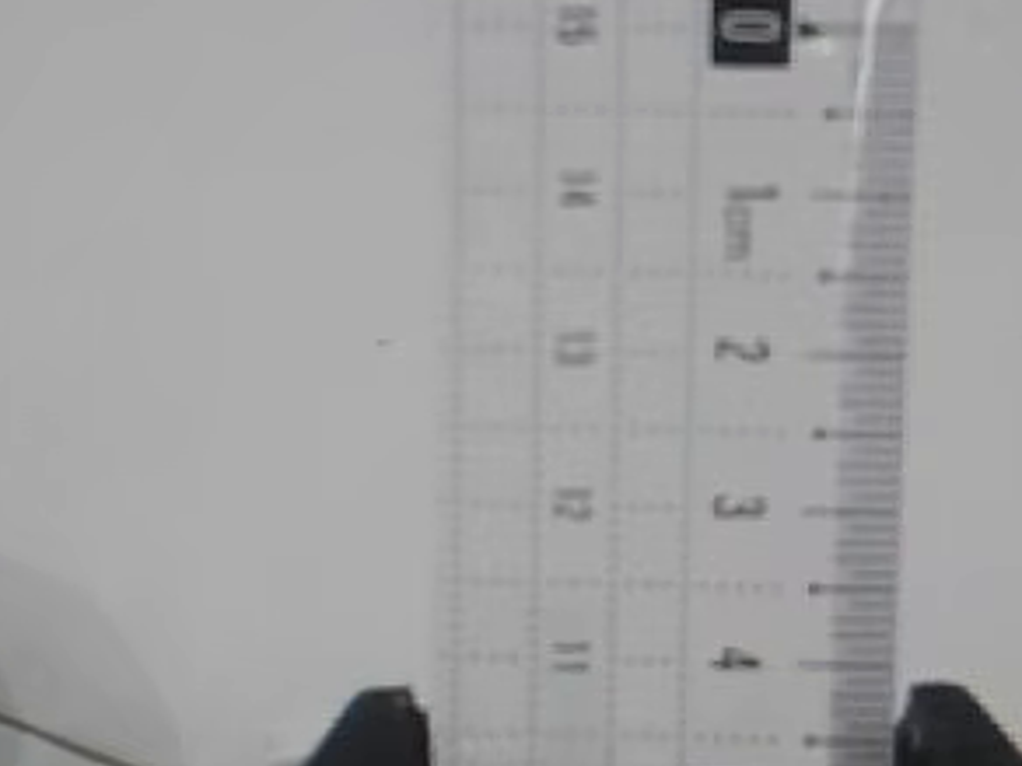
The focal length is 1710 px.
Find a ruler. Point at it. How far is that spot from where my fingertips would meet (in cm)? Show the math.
Where the fingertips would meet: pixel (646, 736), depth ≈ 12.1 cm
Ruler: pixel (684, 127), depth ≈ 11.5 cm
Ahead = object depth - fingertip depth = 11.5 - 12.1 = -0.6 cm
Right of the fingertips ≈ 0.3 cm
Down from the fingertips ≈ -4.2 cm
Total distance = sqrt(ahead^2 + right^2 + down^2) = sqrt((-0.6)^2 + 0.3^2 + (-4.2)^2) = 4.3 cm
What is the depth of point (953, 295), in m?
0.586
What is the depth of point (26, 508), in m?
0.484
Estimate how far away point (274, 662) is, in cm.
44.7
